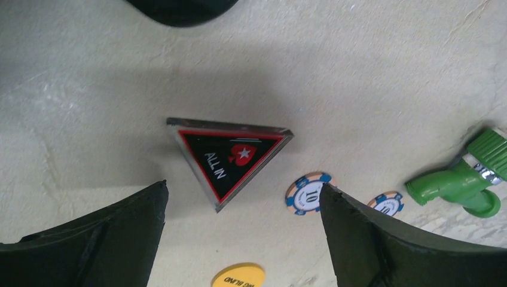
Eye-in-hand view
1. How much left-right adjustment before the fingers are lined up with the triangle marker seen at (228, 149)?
For the triangle marker seen at (228, 149): 0.008 m left.
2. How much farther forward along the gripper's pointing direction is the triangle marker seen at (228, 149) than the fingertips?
About 0.014 m.
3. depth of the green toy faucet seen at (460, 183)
It's 0.198 m away.
